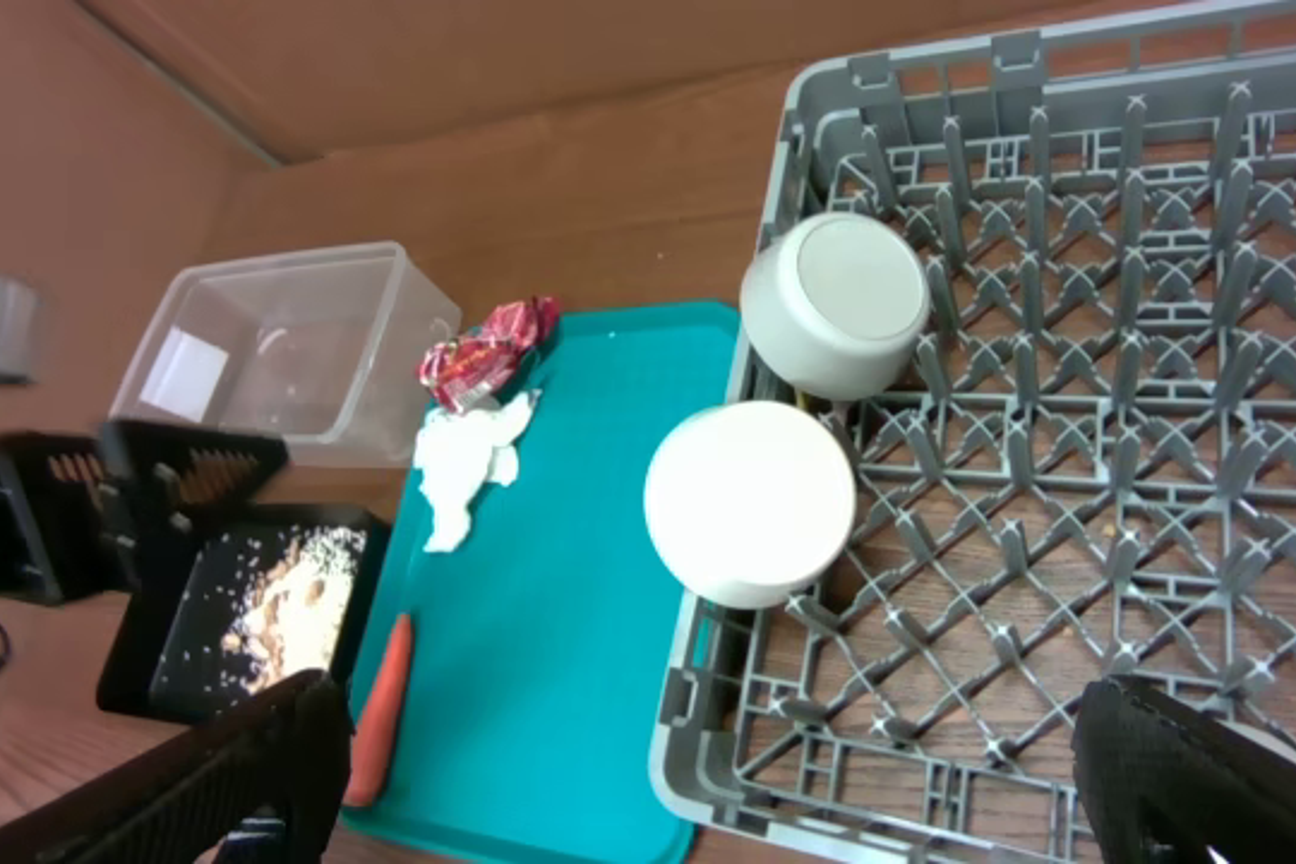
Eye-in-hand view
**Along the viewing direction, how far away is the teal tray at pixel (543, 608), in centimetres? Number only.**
57.0

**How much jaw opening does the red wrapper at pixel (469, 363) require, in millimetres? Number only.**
52

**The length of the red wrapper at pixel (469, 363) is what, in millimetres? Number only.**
125

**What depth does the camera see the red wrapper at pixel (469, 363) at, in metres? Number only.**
0.649

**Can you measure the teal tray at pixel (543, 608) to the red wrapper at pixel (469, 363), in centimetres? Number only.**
21.7

